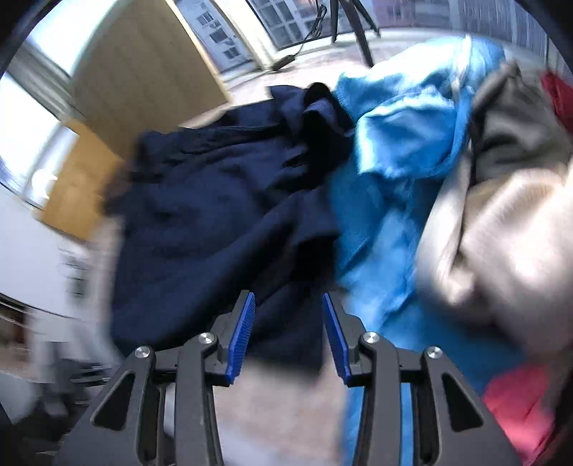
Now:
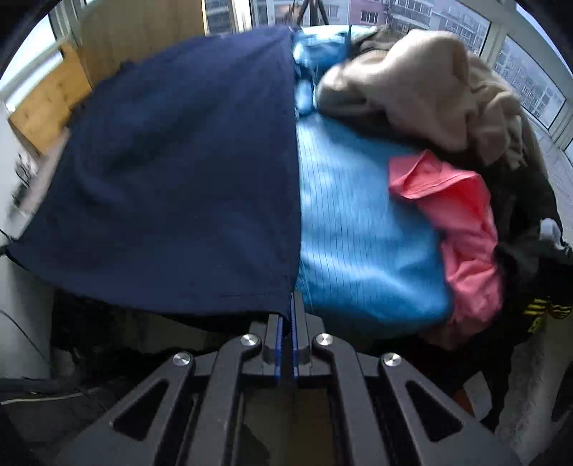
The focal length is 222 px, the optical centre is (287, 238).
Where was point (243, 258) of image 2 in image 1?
out of view
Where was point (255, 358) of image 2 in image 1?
on the gripper
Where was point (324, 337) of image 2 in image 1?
on the gripper
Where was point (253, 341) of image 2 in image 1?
on the gripper
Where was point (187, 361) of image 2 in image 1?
on the gripper
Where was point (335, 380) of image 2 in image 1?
on the gripper
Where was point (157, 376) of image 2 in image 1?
on the gripper
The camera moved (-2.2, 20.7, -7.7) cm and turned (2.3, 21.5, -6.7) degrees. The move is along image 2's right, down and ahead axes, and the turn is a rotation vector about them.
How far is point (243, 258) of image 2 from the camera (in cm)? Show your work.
In image 1: out of view, so can't triangulate
Depth by eye ~ 12.3 cm
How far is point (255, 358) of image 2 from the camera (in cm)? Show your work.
In image 1: it moves with the camera, so can't triangulate
Depth by eye ~ 7.0 cm
